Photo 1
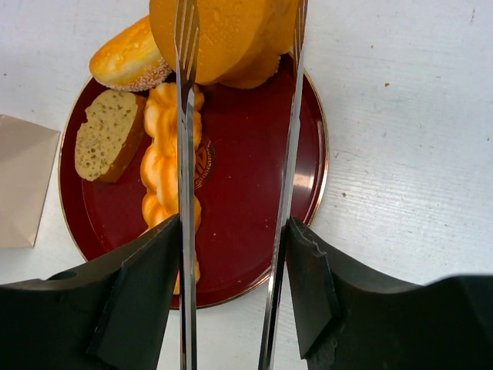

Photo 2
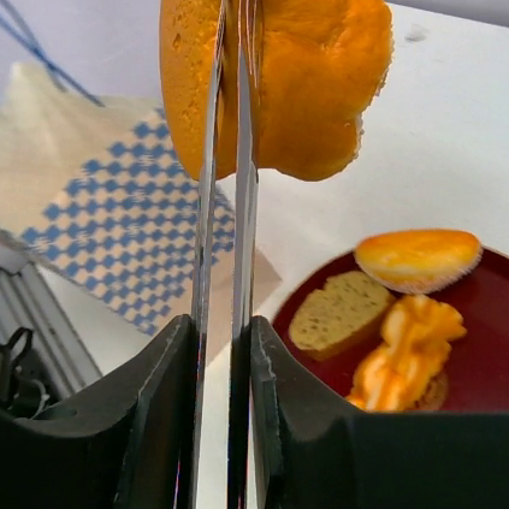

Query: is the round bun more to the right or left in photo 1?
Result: Left
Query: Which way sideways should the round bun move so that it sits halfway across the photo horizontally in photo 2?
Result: Left
